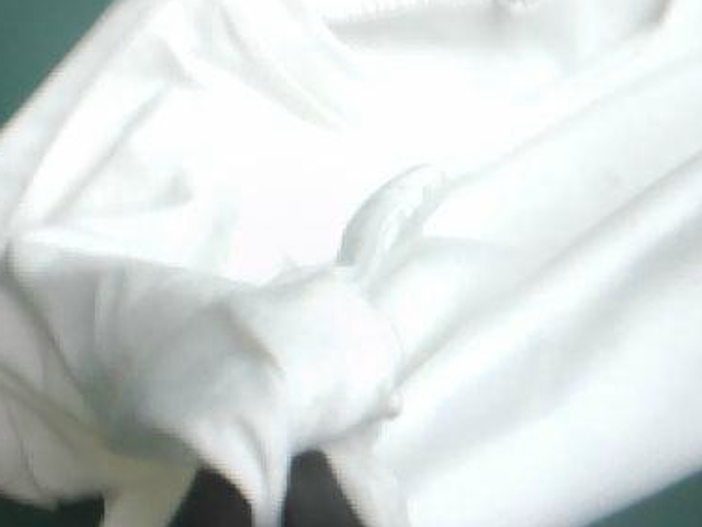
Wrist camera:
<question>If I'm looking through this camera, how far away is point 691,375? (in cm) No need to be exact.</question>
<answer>About 30 centimeters.</answer>
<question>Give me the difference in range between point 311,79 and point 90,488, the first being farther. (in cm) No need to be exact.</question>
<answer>About 4 centimeters.</answer>
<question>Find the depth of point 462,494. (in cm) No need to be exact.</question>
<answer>About 27 centimeters.</answer>
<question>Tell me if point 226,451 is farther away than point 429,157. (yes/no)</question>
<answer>No.</answer>
